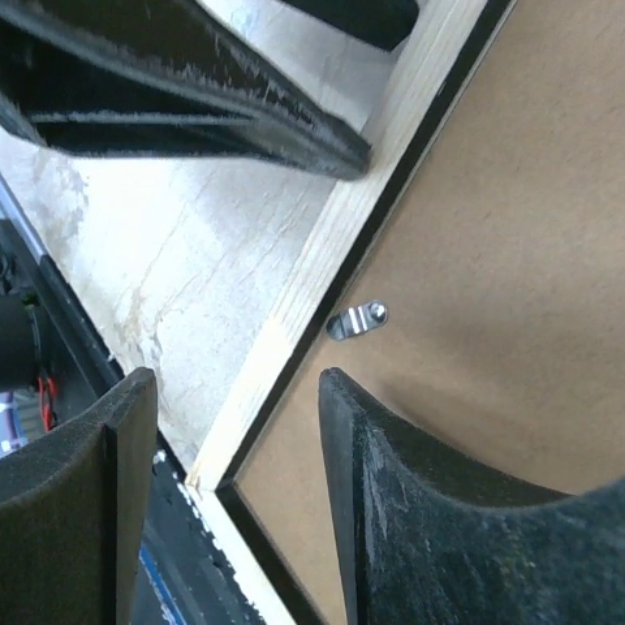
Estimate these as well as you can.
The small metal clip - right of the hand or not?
yes
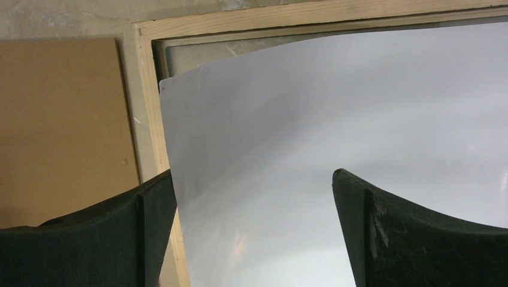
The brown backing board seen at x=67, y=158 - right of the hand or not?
no
